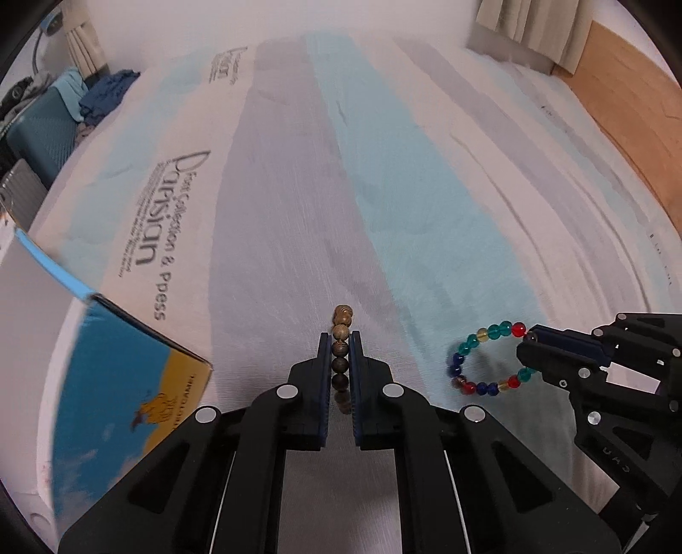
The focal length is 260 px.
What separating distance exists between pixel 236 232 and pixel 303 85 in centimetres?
40.5

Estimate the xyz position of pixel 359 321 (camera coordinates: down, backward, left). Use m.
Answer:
(0.031, -0.193, -0.016)

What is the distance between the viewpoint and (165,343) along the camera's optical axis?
4.45 inches

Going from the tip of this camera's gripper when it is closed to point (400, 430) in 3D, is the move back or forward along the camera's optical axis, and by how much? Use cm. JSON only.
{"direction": "back", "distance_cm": 6.4}

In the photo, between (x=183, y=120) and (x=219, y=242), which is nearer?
(x=219, y=242)

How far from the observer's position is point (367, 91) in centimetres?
41.5

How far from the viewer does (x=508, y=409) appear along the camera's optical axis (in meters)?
0.16

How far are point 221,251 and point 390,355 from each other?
171mm

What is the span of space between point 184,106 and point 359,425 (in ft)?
2.09

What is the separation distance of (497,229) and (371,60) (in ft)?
1.95

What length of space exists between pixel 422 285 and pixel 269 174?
206 mm

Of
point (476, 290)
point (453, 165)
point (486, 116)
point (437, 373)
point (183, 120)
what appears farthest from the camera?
point (486, 116)

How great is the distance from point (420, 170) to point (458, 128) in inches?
7.27

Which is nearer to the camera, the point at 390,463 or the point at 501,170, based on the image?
the point at 390,463

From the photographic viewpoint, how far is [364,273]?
215 mm

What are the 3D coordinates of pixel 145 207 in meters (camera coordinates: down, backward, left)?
(-0.092, -0.259, 0.245)

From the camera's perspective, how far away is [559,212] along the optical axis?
0.900 feet

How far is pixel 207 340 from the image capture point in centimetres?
18.0

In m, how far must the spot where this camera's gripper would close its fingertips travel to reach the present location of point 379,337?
0.06

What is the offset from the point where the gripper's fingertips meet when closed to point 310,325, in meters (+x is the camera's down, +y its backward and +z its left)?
(-0.001, -0.060, 0.021)

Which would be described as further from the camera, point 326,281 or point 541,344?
point 326,281

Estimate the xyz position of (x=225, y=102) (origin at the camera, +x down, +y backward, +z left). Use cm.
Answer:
(-35.2, -39.9, 22.5)

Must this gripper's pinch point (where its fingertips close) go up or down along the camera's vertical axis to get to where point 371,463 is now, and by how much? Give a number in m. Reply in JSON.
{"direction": "down", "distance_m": 0.087}

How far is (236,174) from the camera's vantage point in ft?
0.92

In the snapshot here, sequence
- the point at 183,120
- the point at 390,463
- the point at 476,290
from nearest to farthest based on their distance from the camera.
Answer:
the point at 390,463 < the point at 476,290 < the point at 183,120

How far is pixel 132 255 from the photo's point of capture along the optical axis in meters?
0.22

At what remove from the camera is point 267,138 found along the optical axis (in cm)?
32.0
